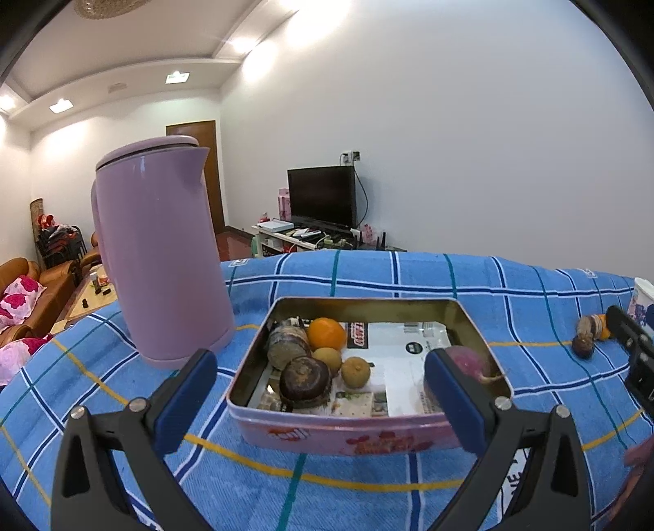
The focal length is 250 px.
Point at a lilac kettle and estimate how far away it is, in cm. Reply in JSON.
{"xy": [148, 190], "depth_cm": 16.7}
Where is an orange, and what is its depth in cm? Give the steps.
Pixel: (325, 332)
Edge pixels: (307, 333), (345, 334)
Span in pixels = √((345 − 307)² + (334 − 333)²) = 38 px
Physical span ≈ 3.8 cm
Distance = focal length × physical span / span in pixels = 250 × 3.8 / 38 = 25.0 cm
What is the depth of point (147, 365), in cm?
22.4
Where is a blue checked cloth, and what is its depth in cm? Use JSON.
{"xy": [525, 310], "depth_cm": 25.1}
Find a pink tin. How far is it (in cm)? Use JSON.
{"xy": [280, 430], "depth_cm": 13.8}
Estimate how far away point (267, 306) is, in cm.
32.0
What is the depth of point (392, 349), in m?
0.250
